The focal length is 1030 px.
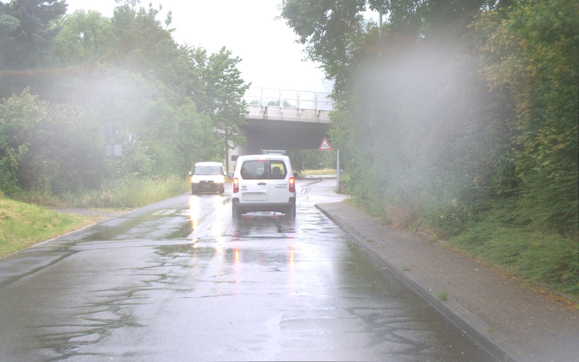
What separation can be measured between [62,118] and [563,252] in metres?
29.2

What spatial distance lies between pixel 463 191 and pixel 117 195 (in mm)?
21821

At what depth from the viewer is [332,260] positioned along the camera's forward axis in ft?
191

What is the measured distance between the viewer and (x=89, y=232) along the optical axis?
24.8m

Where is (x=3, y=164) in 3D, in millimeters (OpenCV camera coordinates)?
(-9747, -447, 35504)

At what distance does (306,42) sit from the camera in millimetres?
22938

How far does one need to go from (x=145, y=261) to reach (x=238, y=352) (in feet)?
27.7

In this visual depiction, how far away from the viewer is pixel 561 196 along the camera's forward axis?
1297 centimetres

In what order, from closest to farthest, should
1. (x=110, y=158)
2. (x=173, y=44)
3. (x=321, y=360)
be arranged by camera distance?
1. (x=321, y=360)
2. (x=110, y=158)
3. (x=173, y=44)

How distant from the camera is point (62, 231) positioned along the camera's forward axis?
81.0ft

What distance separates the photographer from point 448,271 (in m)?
13.5

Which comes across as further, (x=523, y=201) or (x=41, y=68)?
(x=41, y=68)

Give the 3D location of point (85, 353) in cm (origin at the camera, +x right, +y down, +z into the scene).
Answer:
(-168, 145, 857)

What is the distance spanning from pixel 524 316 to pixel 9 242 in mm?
12872

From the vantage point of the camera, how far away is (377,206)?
97.5ft

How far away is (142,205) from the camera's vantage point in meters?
38.6

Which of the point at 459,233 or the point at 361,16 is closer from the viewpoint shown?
the point at 459,233

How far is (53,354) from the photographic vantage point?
8470 mm

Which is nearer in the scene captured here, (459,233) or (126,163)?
(459,233)

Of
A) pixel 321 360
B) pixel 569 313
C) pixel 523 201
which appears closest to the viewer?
pixel 321 360

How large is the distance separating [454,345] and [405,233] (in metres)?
12.1

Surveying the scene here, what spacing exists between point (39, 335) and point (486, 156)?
937 centimetres

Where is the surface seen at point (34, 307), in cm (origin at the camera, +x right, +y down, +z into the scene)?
(-282, 144, 1149)
